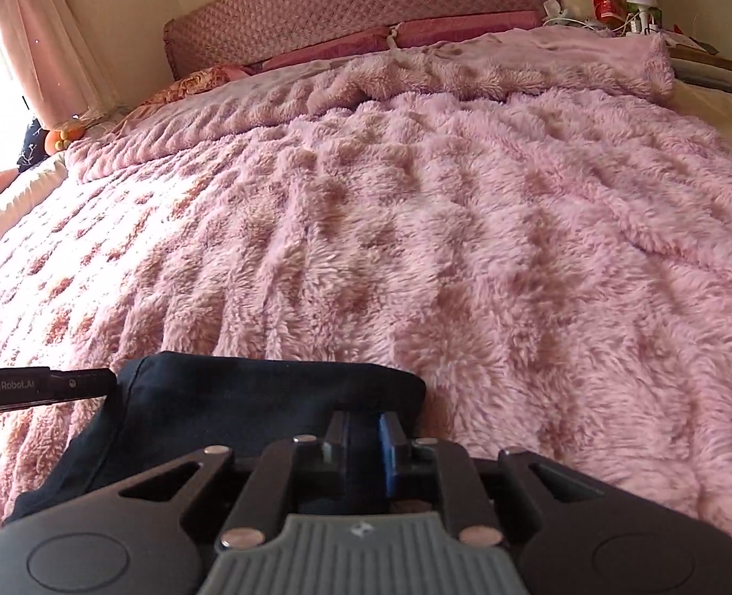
Which has the larger distance to the camera, point (378, 231) or point (84, 277)? point (84, 277)
How far back from the lens is point (602, 387)? Report lengths in centimeters. Just the number. 16.8
Please report the distance between the lens and point (436, 63). Report lengths in centimeters. Just the number. 60.6
What's the distance from my viewpoint to point (85, 228)? Report lengths in centimeters. Just the number. 60.5
Range to point (618, 140)? Report lengths in centimeters. Just the number. 35.5
Checking: how far is point (323, 26) from my camera right now? Report lengths in centimeters. Just the number. 156.9
